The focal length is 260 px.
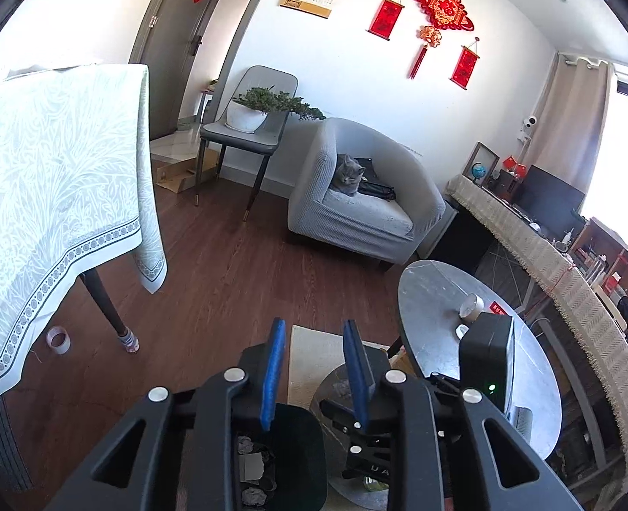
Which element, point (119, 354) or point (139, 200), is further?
point (119, 354)

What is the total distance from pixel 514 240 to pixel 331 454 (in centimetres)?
129.6

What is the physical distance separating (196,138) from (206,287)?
2.002 meters

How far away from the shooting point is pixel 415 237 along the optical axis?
4.147 feet

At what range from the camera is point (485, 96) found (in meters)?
1.290

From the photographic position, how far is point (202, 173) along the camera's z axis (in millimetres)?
1470

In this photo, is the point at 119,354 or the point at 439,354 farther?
the point at 119,354

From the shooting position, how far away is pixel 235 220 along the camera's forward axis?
1.337 m

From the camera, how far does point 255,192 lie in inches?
51.05

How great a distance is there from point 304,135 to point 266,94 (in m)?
0.474

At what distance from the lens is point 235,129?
3.975ft

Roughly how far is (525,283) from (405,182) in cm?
104.9

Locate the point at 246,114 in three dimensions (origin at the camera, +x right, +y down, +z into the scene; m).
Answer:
(-0.340, -0.712, 1.140)

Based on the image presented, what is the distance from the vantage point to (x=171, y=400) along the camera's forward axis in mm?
64

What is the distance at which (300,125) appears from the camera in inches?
58.34

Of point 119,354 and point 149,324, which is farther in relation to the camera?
point 149,324

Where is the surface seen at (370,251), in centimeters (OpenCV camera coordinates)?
(29.1, -2.2, 131.0)

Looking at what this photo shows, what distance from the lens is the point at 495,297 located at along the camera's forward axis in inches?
21.20

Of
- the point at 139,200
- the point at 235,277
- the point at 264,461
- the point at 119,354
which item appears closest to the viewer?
the point at 139,200

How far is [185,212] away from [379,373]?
53.74 inches

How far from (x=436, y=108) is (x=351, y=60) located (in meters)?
0.648

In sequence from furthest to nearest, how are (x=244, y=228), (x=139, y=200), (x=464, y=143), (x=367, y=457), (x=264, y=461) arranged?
(x=464, y=143) → (x=244, y=228) → (x=264, y=461) → (x=139, y=200) → (x=367, y=457)

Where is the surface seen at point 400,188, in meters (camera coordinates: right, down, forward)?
(0.497, -0.384, 1.399)
